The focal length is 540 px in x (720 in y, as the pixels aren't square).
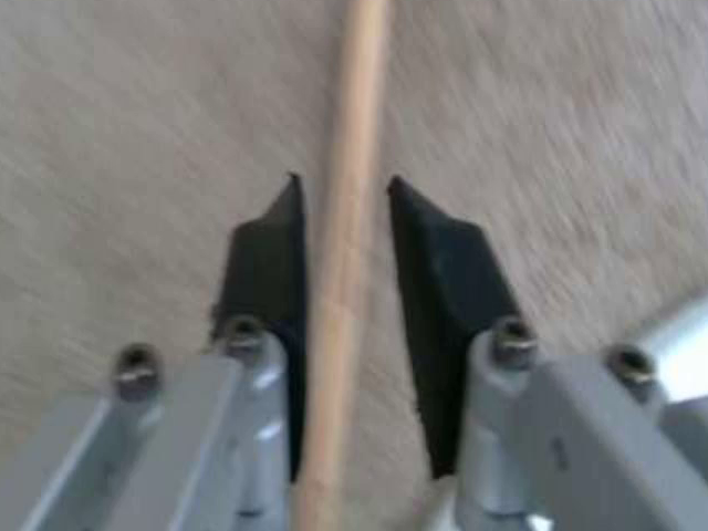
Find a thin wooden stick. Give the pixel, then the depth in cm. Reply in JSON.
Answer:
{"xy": [351, 157], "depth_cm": 20.5}

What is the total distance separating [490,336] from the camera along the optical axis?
91 mm

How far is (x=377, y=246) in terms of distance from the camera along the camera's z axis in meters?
0.212

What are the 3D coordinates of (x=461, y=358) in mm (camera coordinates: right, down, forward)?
(18, 12, 93)

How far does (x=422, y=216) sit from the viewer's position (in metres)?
0.113

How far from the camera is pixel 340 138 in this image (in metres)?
0.204

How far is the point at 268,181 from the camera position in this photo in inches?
7.79

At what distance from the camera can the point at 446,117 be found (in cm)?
22.4

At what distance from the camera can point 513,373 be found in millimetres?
87

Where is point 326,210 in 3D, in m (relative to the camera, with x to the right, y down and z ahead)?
(-0.011, -0.016, 0.204)

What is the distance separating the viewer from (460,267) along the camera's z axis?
0.339 feet
